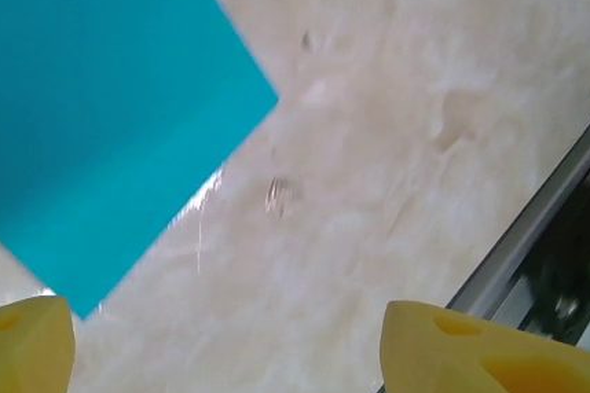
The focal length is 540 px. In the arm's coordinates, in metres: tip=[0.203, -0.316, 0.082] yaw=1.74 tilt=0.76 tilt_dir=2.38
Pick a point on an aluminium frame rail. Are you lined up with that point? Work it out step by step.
Aluminium frame rail: pixel (543, 206)
Going straight down, the gripper lands at: (71, 243)
Error right in the picture ≈ 0.271 m
Error up in the picture ≈ -0.016 m (measured parallel to the ground, though from here the point appears above the landing spot)
Picture right, in the arm's axes = (cos(yaw), sin(yaw)) = (cos(1.74), sin(1.74)) = (-0.168, 0.986)
Picture up, in the arm's axes = (-sin(yaw), cos(yaw)) = (-0.986, -0.168)
Move = error right × picture right + error up × picture up = 0.271 × (-0.168, 0.986) + (-0.016) × (-0.986, -0.168) = (-0.030, 0.270) m
Goal = tip + move = (0.203, -0.316) + (-0.030, 0.270) = (0.173, -0.046) m
Length of the move = √((-0.030)² + 0.270²) = 0.272 m
Lined up (within 0.02 m)? 0.272 ≥ 0.02, so no
